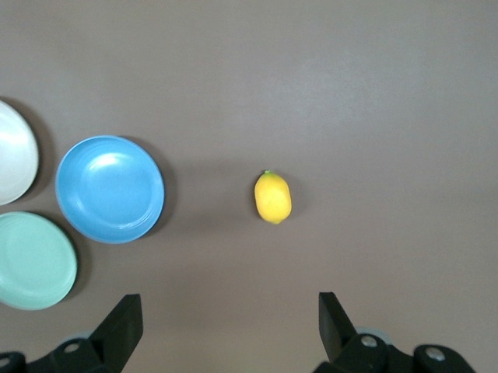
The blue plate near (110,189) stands 0.9 inches high.
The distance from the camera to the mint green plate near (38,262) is 23.5 inches.
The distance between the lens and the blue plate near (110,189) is 22.1 inches.
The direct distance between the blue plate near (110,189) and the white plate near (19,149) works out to 7.2 inches.
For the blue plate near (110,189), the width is 8.0 inches.
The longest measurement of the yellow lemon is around 3.6 inches.
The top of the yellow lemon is 2.4 inches above the tabletop.
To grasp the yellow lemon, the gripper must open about 2.3 inches.
